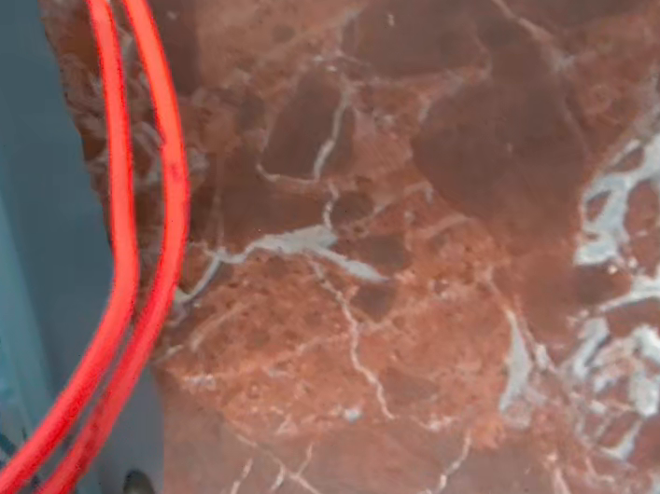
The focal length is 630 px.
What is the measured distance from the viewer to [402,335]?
0.546 feet

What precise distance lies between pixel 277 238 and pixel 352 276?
0.019 m

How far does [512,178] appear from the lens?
0.163 m

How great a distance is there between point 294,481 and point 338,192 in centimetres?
6.6

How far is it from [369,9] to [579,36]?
1.67 inches

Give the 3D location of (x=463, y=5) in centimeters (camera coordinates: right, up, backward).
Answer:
(2.9, 5.3, -16.2)

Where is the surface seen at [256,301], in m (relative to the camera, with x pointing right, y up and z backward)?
(-0.019, -0.013, -0.168)

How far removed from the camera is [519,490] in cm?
16.6

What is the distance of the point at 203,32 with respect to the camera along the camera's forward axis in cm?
16.6

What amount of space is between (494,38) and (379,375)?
77 mm

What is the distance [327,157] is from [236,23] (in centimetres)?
4.0

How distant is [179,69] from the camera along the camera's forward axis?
0.544ft

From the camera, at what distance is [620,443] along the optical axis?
165 mm

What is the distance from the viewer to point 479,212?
164mm

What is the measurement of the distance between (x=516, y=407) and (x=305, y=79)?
8.1cm

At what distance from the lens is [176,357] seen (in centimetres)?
17.0

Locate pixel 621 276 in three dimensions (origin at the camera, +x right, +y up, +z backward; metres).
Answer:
(0.054, -0.004, -0.163)

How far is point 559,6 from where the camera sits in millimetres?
161
